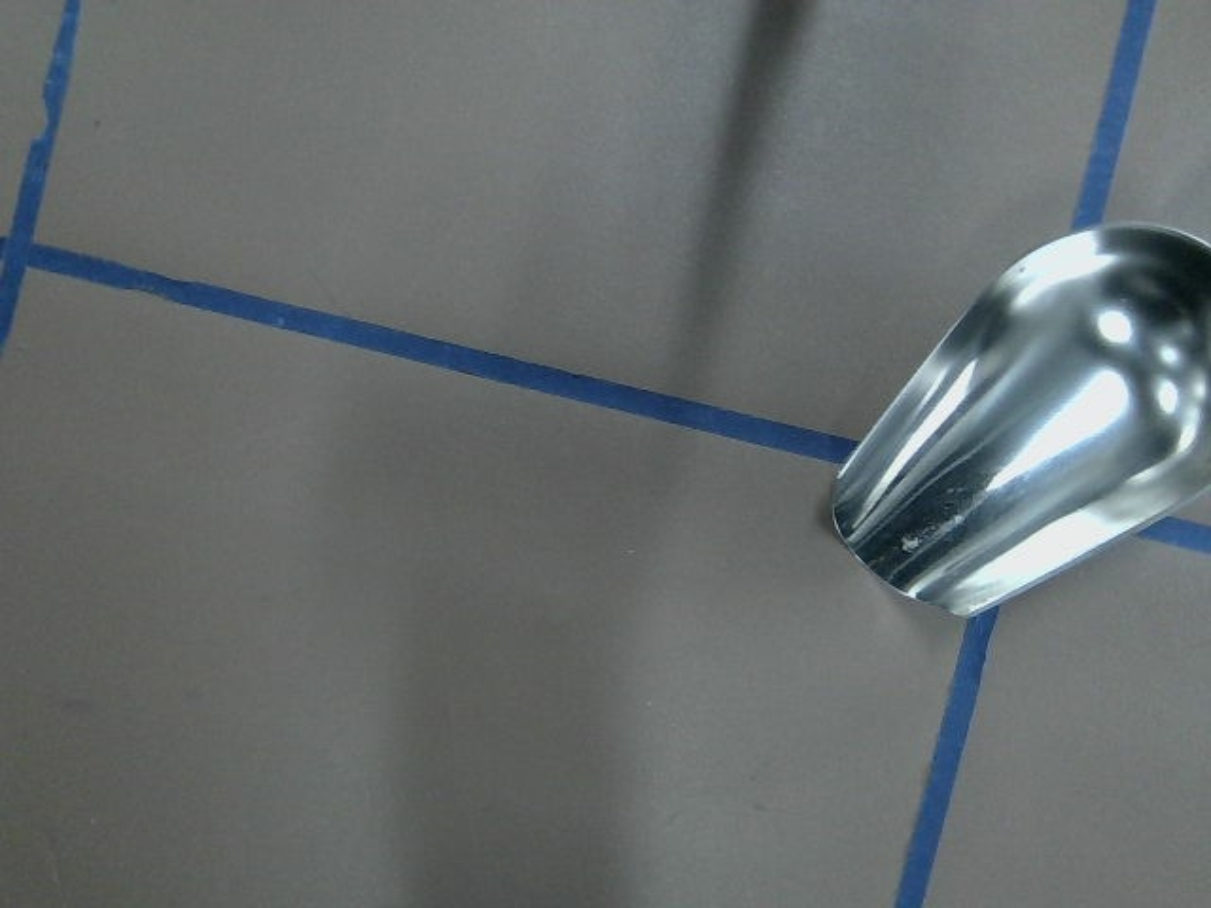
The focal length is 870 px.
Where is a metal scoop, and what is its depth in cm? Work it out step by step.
Location: (1049, 430)
Edges: (977, 300), (1106, 544)
Span in the image = √((1106 - 977)² + (544 - 300)²) = 276 px
Physical span ≈ 9.6 cm
Depth = focal length · physical span / span in the image = 870 · 9.6 / 276 = 30.3 cm
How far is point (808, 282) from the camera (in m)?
0.33
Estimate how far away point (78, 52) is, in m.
0.35
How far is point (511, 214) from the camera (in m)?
0.34
